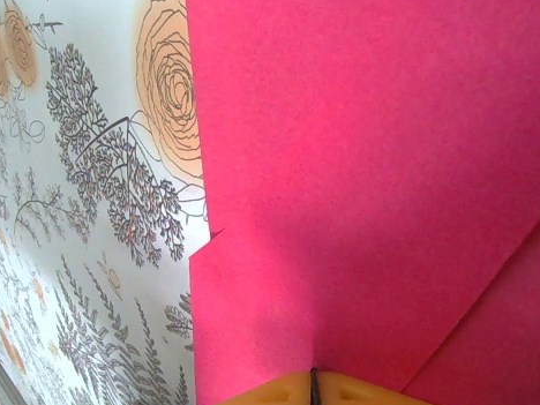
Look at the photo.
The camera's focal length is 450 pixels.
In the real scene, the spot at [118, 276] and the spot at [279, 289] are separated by 0.09 m, point to point.
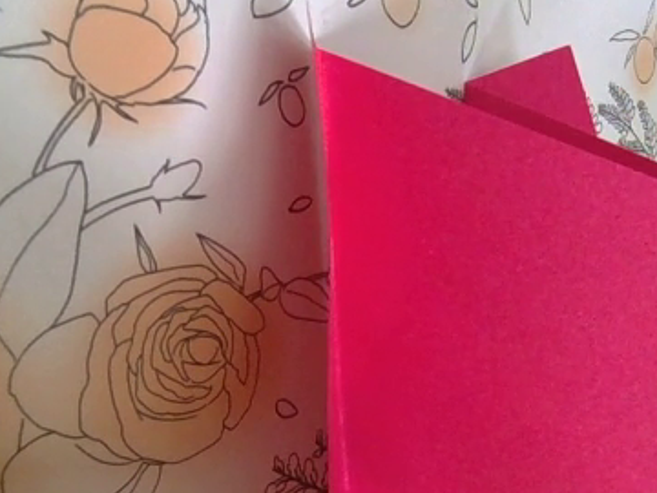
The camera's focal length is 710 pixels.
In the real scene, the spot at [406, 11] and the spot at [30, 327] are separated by 0.07 m, point to point.
